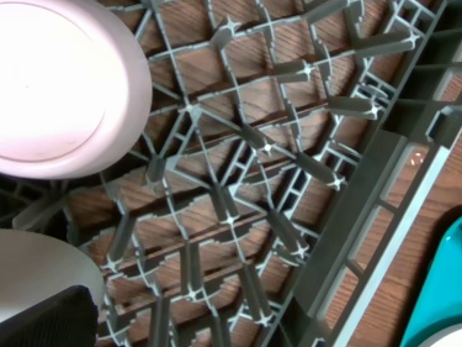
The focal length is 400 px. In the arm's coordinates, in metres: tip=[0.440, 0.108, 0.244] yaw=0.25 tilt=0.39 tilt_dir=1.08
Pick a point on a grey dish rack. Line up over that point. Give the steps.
Grey dish rack: at (264, 166)
Going straight down, the gripper lands at: (207, 160)
Offset right in the picture ≈ 0.047 m
Offset up in the picture ≈ -0.008 m
Picture right, in the arm's axes = (cos(yaw), sin(yaw)) = (cos(0.25), sin(0.25)) = (0.969, 0.247)
Picture up, in the arm's axes = (-sin(yaw), cos(yaw)) = (-0.247, 0.969)
Move = offset right × picture right + offset up × picture up = 0.047 × (0.969, 0.247) + (-0.008) × (-0.247, 0.969) = (0.048, 0.004) m
Goal = tip + move = (0.440, 0.108) + (0.048, 0.004) = (0.488, 0.112) m
Distance to move = √(0.048² + 0.004²) = 0.048 m
Lined up already (within 0.02 m)? 0.048 ≥ 0.02, so no
